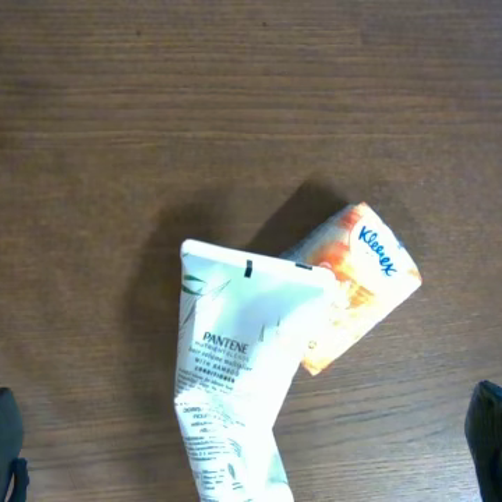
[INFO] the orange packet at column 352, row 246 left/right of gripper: Right
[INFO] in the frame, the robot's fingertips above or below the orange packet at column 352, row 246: Below
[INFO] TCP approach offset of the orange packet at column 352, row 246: 13 cm
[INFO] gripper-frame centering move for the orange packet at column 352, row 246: Right: 5 cm, then down: 2 cm
